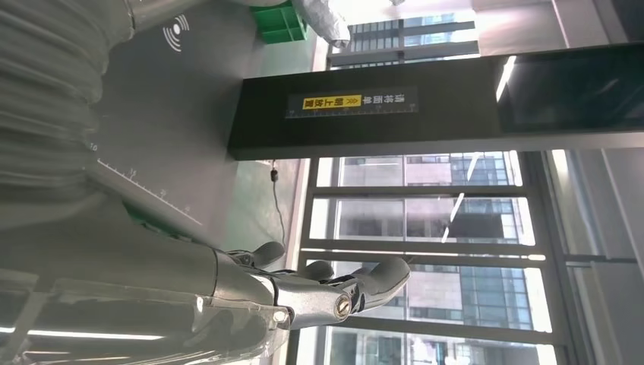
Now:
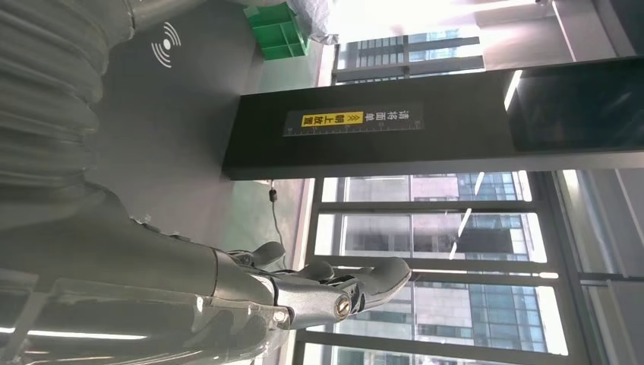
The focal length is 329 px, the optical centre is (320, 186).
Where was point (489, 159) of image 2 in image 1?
[479, 139]
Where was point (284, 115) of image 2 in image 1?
[286, 98]
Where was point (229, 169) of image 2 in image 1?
[234, 150]
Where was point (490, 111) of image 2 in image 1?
[481, 95]
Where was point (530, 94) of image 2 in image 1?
[522, 79]
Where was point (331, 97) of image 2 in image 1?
[330, 81]
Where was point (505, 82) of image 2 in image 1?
[498, 68]
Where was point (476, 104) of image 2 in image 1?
[467, 88]
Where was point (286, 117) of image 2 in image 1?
[288, 100]
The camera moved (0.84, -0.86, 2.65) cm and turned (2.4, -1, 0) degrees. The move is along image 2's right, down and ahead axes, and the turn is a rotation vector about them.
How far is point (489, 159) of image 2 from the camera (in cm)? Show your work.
Same point in image 1: (479, 139)
Lens distortion: small
With the camera's turn undone = (479, 139) rotated by (-2.4, 1, 0) degrees = (485, 153)
Parallax in y = 153 − 159 = -6 px, too small to triangulate
Depth ≈ 33.8 cm
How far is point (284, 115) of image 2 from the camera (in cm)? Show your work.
Same point in image 1: (286, 98)
Lens distortion: small
With the camera's turn undone = (286, 98) rotated by (-2.4, 1, 0) degrees = (292, 113)
Parallax in x = 292 − 284 = 8 px, too small to triangulate
Depth ≈ 43.5 cm
